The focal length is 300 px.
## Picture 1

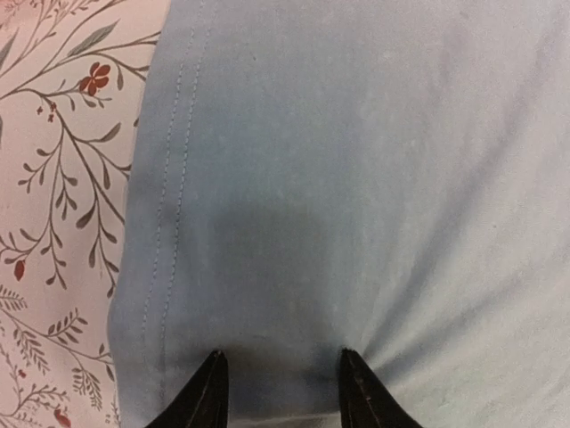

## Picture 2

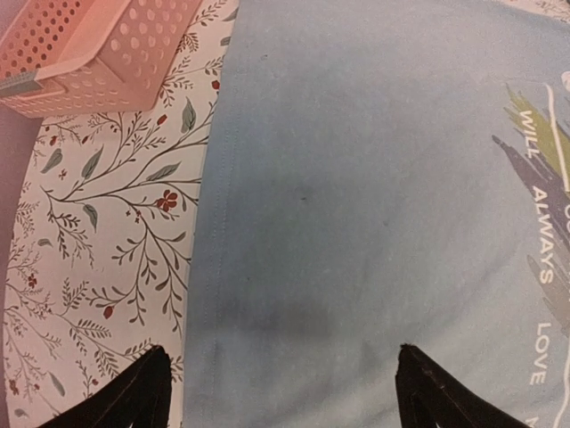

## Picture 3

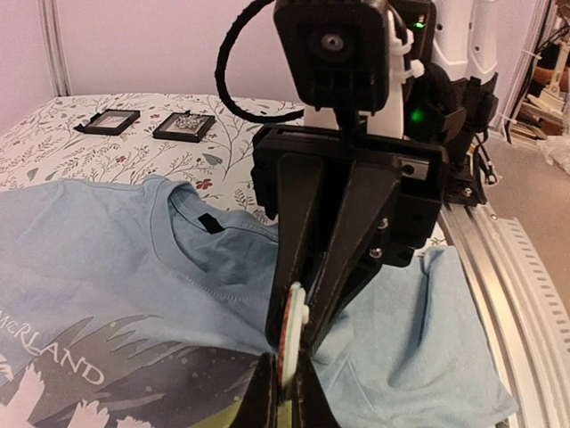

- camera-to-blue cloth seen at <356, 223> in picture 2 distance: 17.6 centimeters
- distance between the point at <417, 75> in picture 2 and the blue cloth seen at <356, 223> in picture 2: 12.1 centimeters
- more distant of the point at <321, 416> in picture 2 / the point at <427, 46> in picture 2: The point at <427, 46> in picture 2
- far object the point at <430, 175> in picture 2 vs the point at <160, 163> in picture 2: The point at <160, 163> in picture 2
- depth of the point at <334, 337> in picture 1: 9.5 centimeters
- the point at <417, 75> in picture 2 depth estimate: 19.3 centimeters
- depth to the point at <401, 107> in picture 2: 18.9 centimeters
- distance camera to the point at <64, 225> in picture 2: 21.1 centimeters
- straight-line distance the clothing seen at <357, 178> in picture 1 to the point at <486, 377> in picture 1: 9.6 centimeters
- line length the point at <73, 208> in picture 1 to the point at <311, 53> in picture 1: 10.7 centimeters
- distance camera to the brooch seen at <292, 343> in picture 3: 8.1 centimeters
